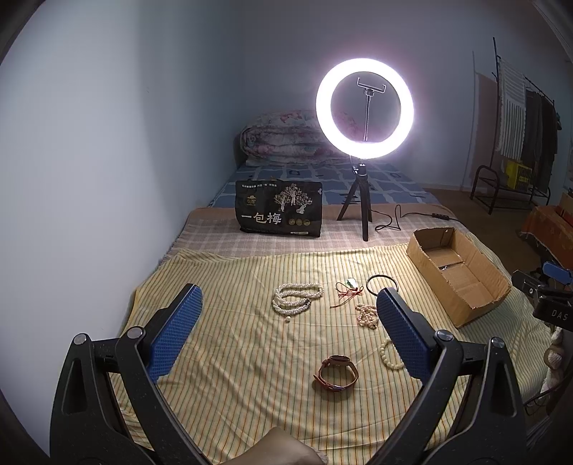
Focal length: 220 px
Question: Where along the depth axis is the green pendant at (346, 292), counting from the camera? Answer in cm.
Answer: 41.9 cm.

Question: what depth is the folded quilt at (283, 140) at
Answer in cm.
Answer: 122.5 cm.

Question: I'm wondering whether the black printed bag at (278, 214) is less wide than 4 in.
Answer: No.

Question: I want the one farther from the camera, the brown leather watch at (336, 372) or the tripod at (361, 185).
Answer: The tripod.

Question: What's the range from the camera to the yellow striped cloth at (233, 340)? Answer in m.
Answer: 0.327 m.

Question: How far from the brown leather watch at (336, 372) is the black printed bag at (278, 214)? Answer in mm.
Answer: 414 mm.

